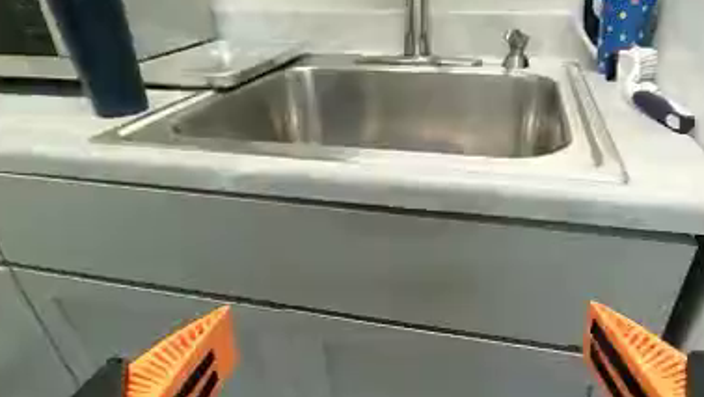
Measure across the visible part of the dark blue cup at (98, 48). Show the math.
True size ≈ 8.3 cm
Edge pixels: (70, 57), (132, 38)
Size in the image = √((132 - 70)² + (57 - 38)²) = 65 px
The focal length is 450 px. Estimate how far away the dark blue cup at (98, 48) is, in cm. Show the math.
Depth = focal length · true size / size in the image = 450 · 8.3 / 65 = 57.5 cm
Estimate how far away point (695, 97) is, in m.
0.549
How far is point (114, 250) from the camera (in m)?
0.635
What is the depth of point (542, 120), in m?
0.812
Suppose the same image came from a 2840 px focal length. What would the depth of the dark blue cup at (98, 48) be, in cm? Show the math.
Depth = focal length · true size / size in the image = 2840 · 8.3 / 65 = 362.6 cm
